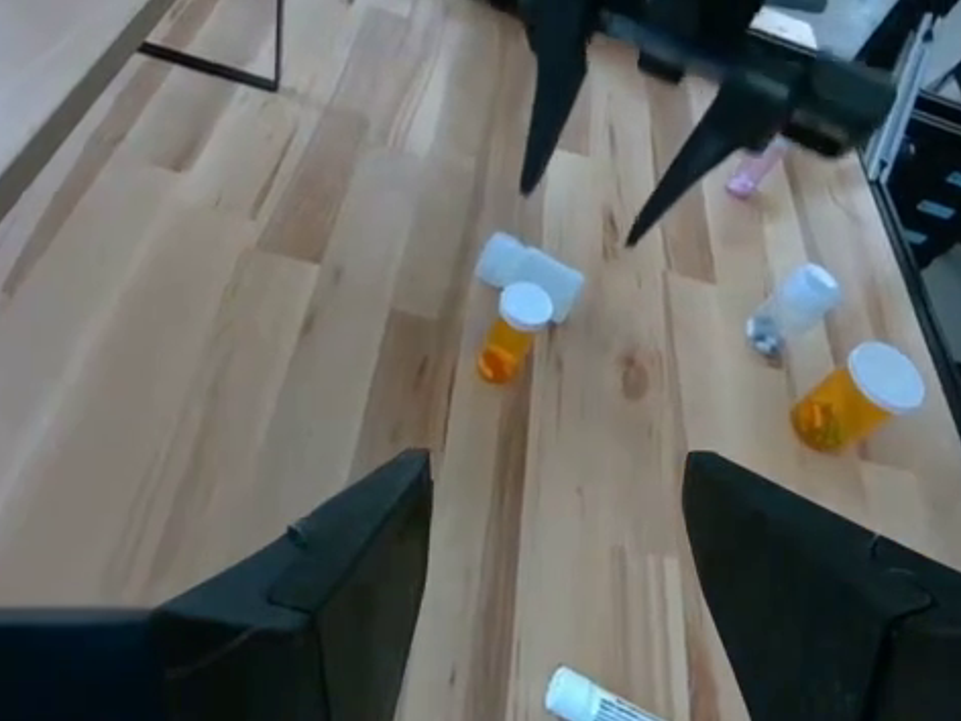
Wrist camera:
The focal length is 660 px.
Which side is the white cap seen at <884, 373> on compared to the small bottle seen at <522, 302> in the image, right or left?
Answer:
Right.
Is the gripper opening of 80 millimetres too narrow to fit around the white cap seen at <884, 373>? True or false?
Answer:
False.
